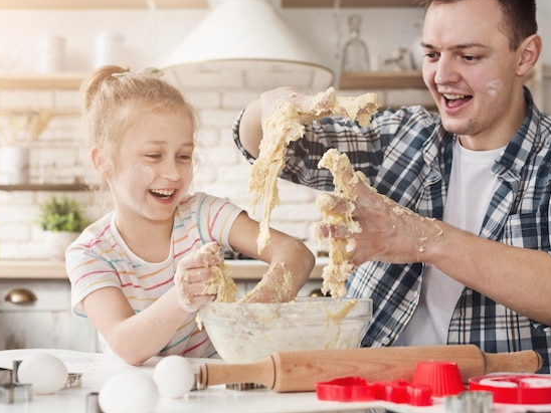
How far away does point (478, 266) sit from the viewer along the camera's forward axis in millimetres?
1280

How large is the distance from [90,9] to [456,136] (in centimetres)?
249

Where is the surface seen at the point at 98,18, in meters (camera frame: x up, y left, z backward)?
(0.91, 0.86, -3.76)

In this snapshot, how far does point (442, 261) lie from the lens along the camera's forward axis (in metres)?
1.27

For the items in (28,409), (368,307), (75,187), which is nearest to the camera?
(28,409)

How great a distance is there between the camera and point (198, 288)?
1118mm

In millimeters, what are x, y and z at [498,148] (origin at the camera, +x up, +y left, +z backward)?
(133, -509, -1752)

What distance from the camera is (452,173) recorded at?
1750 mm

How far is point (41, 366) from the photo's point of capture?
0.93 meters

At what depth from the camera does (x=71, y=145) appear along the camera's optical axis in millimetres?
3688

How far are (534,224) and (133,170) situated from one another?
2.70 ft

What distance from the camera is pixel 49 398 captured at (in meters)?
0.91

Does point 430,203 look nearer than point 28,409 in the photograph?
No

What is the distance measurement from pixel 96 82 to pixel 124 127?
0.17 m

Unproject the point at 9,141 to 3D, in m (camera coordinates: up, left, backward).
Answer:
(0.31, 1.27, -3.71)

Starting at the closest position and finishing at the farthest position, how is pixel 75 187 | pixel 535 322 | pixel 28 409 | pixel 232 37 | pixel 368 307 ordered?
pixel 28 409, pixel 368 307, pixel 535 322, pixel 232 37, pixel 75 187

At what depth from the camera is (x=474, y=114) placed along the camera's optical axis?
167cm

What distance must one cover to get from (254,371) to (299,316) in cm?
15

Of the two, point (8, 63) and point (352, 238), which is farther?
point (8, 63)

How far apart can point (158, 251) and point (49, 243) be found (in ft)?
6.18

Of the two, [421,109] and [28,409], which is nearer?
[28,409]

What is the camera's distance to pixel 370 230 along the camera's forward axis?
116 centimetres

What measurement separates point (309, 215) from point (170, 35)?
1.10 meters
